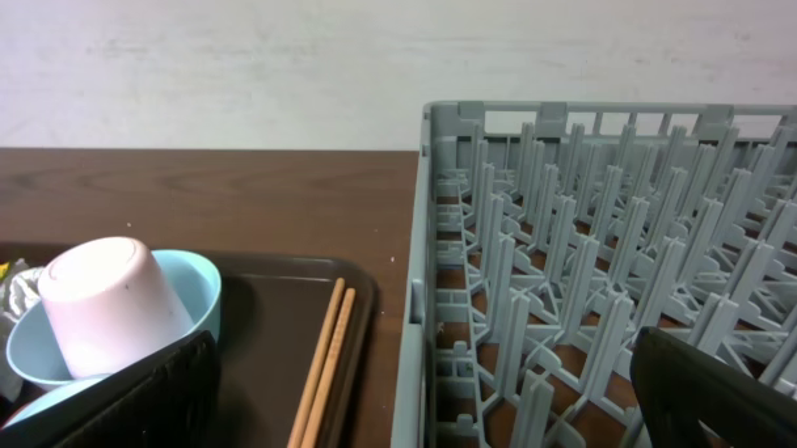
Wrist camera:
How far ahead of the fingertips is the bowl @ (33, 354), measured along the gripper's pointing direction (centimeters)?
About 12.6 centimeters.
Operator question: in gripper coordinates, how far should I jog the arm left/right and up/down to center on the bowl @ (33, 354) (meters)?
Move 0.236 meters to the left and 0.117 meters down.
